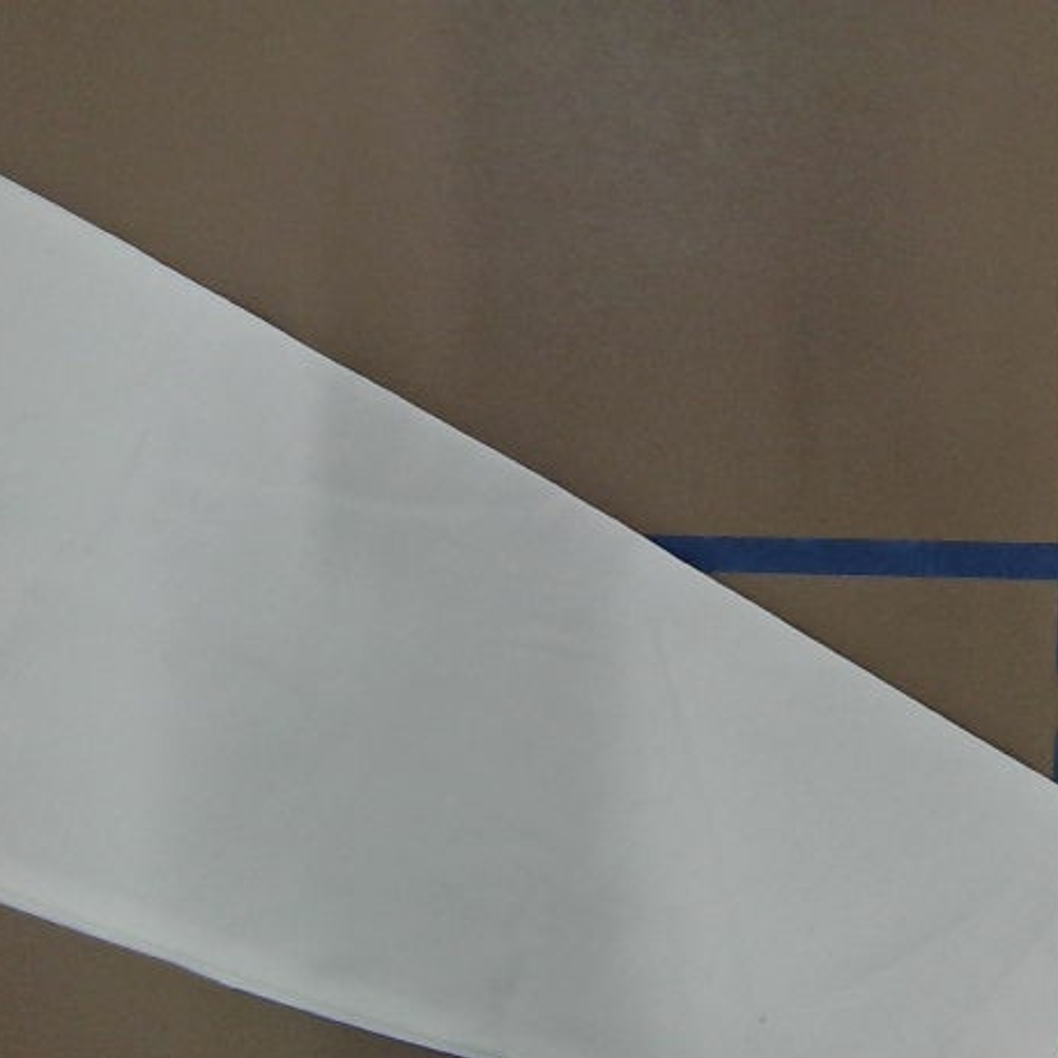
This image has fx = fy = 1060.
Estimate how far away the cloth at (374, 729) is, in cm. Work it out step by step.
Real size ~ 16.5 cm
Endpoints: (232, 984), (521, 468)
Size in pixels = sqrt((521 - 232)**2 + (984 - 468)**2) = 591 px
Distance = focal length * real size / size in pixels = 1060 * 16.5 / 591 = 29.6 cm
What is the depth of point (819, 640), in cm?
29.3
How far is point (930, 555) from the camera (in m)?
0.292
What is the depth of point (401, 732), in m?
0.296
